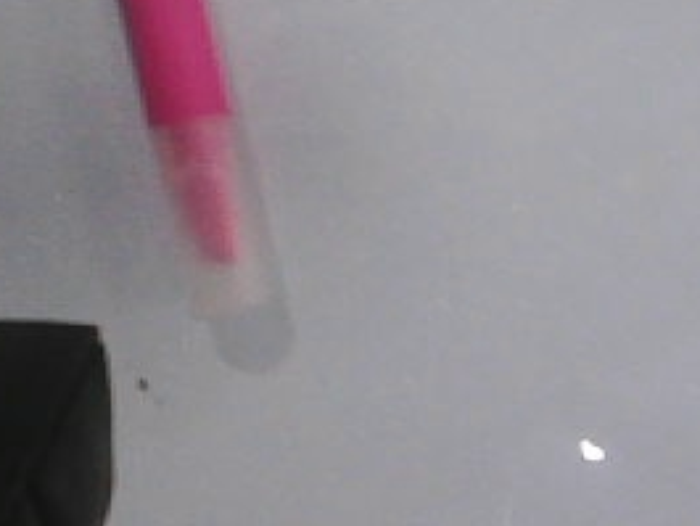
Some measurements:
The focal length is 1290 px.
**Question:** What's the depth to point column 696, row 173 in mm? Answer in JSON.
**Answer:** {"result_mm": 245}

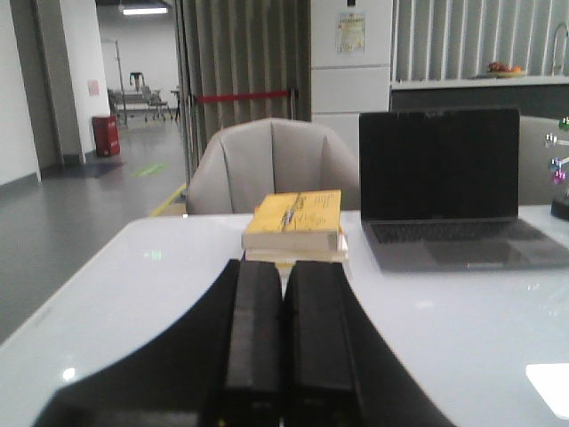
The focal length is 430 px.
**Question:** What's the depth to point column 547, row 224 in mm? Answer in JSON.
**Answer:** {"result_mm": 825}

